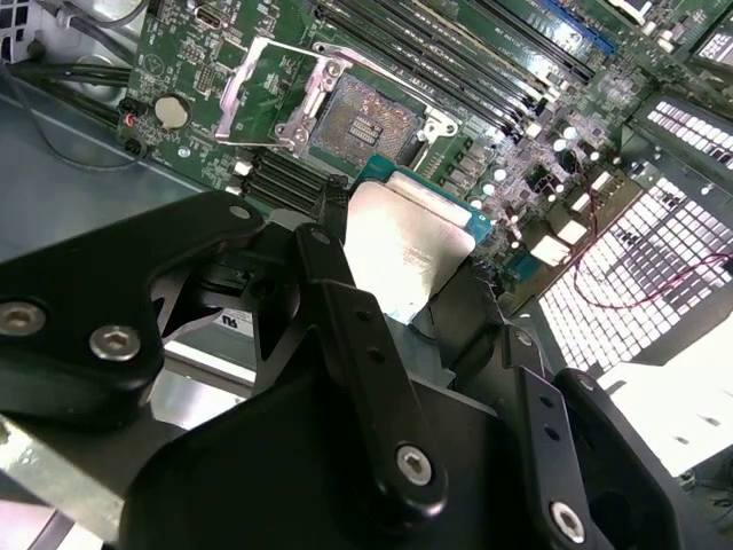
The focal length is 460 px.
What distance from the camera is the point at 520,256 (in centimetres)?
34.6

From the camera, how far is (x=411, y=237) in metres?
0.144

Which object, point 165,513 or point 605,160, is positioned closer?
point 165,513

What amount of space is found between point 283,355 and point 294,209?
244 mm

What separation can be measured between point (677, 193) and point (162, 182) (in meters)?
0.316

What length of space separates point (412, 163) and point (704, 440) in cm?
49.2

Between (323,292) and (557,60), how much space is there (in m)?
0.250

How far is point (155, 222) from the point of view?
0.285 feet

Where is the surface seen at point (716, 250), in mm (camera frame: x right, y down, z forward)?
(173, -11, 220)

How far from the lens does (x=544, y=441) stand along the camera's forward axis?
8.0cm

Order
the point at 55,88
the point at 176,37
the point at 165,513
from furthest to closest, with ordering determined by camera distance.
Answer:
the point at 55,88
the point at 176,37
the point at 165,513

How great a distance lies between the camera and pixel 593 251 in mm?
296

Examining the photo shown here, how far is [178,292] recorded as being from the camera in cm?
9.2

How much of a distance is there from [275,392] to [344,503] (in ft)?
0.066

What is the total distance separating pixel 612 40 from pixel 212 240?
250 millimetres

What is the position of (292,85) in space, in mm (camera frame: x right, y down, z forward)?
(-44, -116, 280)

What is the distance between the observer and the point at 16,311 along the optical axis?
5.8cm

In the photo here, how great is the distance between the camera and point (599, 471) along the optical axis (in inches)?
3.72

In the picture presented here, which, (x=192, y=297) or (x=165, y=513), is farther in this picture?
(x=192, y=297)

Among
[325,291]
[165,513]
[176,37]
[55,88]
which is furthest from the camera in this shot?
[55,88]

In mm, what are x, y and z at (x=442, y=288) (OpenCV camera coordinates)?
(27, 5, 157)

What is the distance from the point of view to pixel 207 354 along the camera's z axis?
20.6 cm

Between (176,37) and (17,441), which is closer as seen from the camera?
(17,441)
